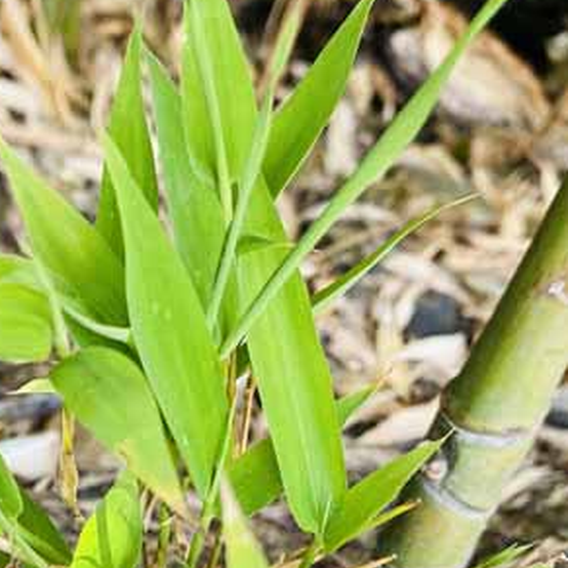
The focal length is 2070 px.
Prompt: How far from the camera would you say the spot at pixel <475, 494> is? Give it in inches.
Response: 32.0 in.

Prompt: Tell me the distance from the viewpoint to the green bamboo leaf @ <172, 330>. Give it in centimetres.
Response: 68.0 cm.

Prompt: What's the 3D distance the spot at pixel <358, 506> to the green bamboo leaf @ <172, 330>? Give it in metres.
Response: 0.096 m.

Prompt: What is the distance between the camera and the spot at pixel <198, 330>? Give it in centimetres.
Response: 68.2 cm.

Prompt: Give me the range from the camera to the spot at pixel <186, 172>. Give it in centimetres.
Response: 72.3 cm.

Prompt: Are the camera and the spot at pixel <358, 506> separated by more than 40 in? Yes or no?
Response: No.

